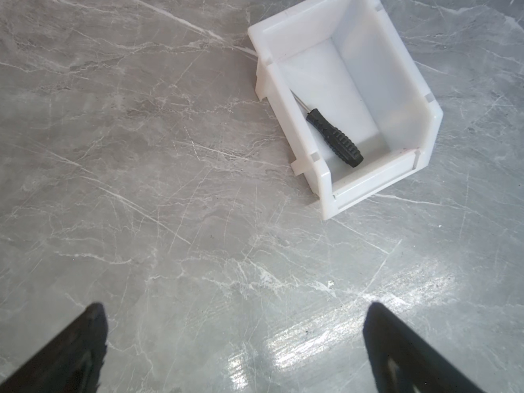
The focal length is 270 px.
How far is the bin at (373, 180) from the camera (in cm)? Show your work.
Real span ≈ 18.5 cm
Edge pixels: (294, 5), (391, 184)
Apparent span = √((391 - 294)² + (184 - 5)²) = 204 px
Depth = focal length × real span / apparent span = 270 × 18.5 / 204 = 24.5 cm
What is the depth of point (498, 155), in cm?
30.3
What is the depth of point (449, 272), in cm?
28.8
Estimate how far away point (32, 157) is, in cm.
30.7
